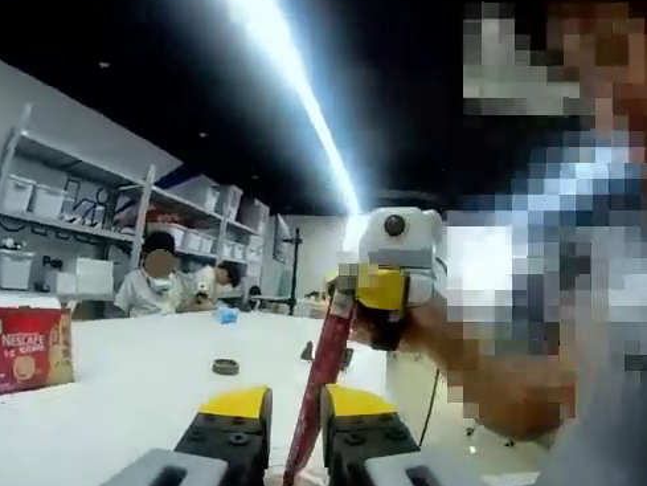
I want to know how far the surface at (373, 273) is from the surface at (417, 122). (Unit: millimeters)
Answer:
Best guess: 3073 mm.
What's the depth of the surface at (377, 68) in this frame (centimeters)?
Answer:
206.0 cm, roughly.
